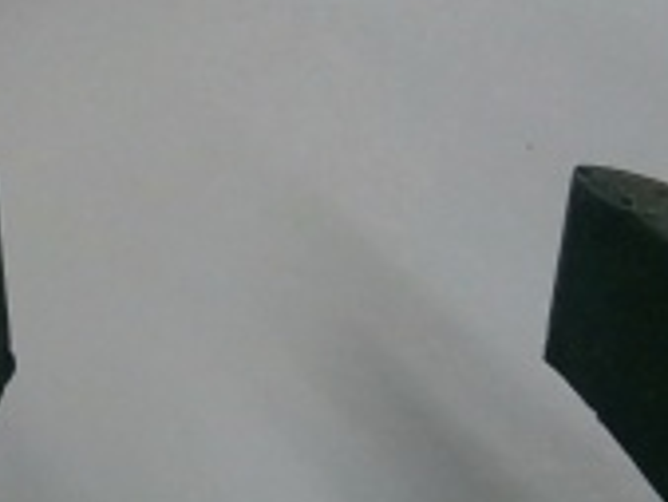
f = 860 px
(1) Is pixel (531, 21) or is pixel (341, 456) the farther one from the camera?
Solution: Pixel (531, 21).
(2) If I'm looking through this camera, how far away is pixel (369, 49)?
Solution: Roughly 20.3 centimetres.
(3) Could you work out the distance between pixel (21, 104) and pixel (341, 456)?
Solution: Roughly 12.7 centimetres.
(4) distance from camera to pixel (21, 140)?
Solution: Roughly 20.9 centimetres.
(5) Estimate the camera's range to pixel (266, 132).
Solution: Roughly 19.6 centimetres.
